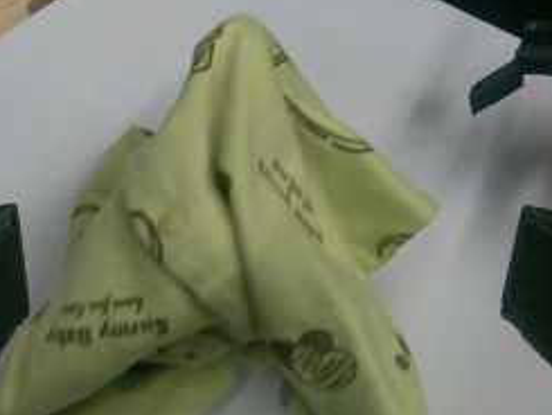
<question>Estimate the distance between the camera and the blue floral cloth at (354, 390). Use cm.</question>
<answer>no blue floral cloth in this image</answer>
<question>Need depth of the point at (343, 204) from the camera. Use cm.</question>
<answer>23.0</answer>
